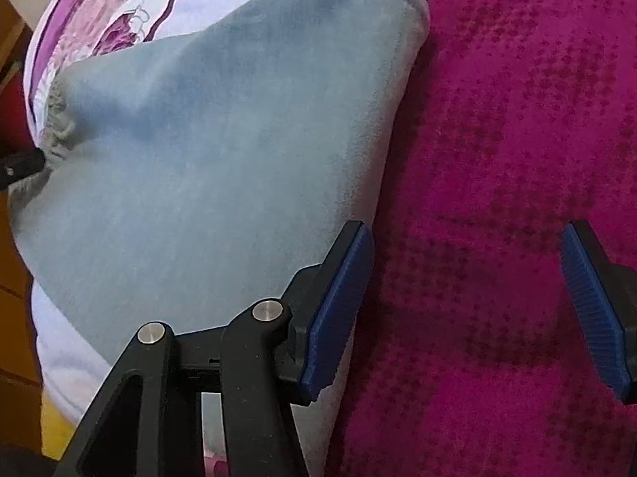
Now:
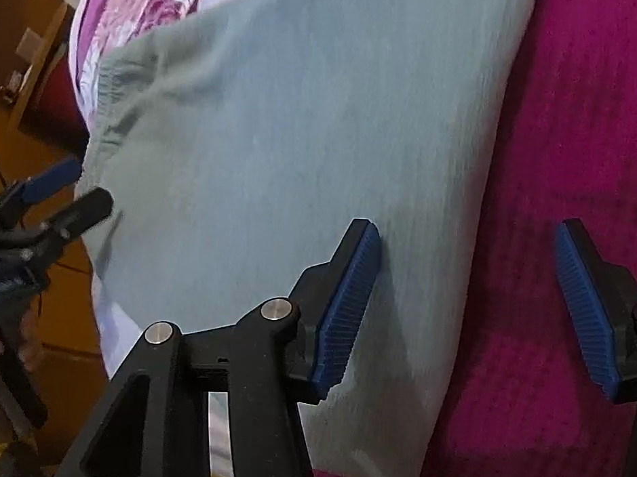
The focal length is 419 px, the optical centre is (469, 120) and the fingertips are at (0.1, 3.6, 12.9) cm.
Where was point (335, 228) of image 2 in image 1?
[248, 245]
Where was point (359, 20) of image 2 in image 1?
[270, 58]
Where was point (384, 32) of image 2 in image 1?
[290, 69]
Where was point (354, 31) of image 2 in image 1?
[266, 67]
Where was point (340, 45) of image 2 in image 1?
[255, 80]
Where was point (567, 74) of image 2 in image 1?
[454, 115]
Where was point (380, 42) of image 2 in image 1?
[286, 78]
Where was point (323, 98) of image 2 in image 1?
[240, 129]
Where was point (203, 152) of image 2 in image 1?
[140, 172]
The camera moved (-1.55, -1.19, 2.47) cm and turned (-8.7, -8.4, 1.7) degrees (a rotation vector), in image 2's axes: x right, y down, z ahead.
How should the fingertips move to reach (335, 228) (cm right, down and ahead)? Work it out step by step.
Same point in image 1: (248, 245)
Lens distortion: too large to triangulate
Depth ≈ 13.6 cm
Right of the camera ≈ -4.6 cm
Down from the camera ≈ 3.7 cm
Offset = (right, down, depth) - fingertips = (-4.6, 3.7, 13.6) - (0.1, 3.6, 12.9) = (-4.7, 0.1, 0.7) cm
Between the fingers? maybe
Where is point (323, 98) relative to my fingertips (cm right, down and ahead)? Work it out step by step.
Same point in image 1: (240, 129)
Lens distortion: too large to triangulate
Depth ≈ 15.7 cm
Right of the camera ≈ -5.7 cm
Down from the camera ≈ -0.9 cm
Offset = (right, down, depth) - fingertips = (-5.7, -0.9, 15.7) - (0.1, 3.6, 12.9) = (-5.8, -4.5, 2.8) cm
Between the fingers? no
